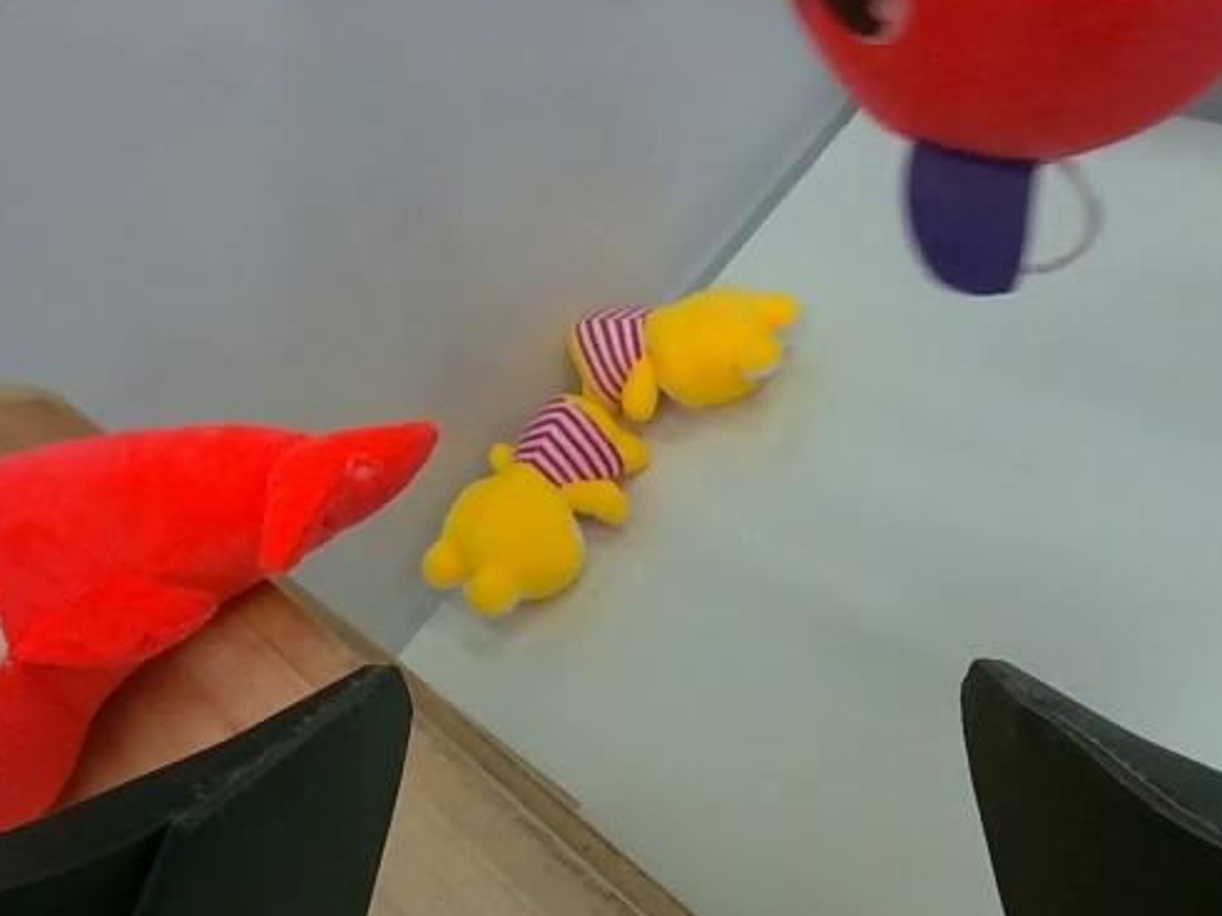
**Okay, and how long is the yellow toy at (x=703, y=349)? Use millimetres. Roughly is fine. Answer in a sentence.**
The physical length of the yellow toy at (x=703, y=349) comes to roughly 171 mm.

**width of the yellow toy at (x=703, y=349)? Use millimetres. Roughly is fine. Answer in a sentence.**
The true width of the yellow toy at (x=703, y=349) is 91 mm.

